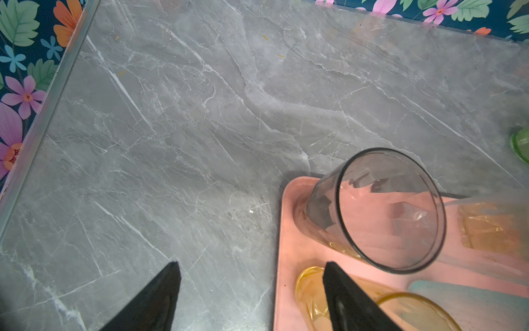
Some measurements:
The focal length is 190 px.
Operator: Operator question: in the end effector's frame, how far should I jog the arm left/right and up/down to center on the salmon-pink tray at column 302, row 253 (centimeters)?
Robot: 6.7 centimetres right, 12.3 centimetres down
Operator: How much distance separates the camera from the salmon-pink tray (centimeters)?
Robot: 25.2 centimetres
